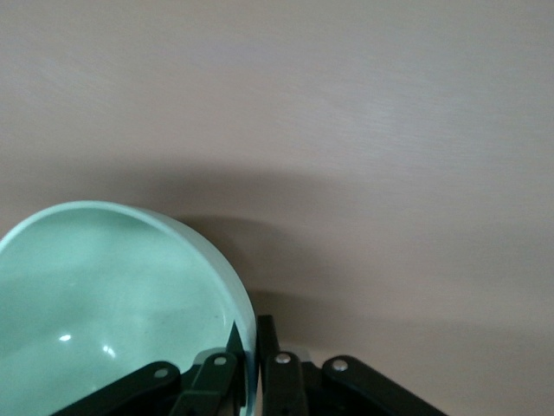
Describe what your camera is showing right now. My black gripper fingers are at the rim of a pale green bowl, above a plain beige surface with soft shadows on it.
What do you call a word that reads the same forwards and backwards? A palindrome
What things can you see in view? I can see a pale mint-green bowl, black gripper fingers with screws, and a plain beige surface.
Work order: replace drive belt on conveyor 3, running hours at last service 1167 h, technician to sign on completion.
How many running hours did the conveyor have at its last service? It had 1167 running hours at its last service.
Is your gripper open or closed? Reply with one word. Closed
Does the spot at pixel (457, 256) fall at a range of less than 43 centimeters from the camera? Yes.
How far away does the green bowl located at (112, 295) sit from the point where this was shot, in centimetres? 17.9 centimeters.
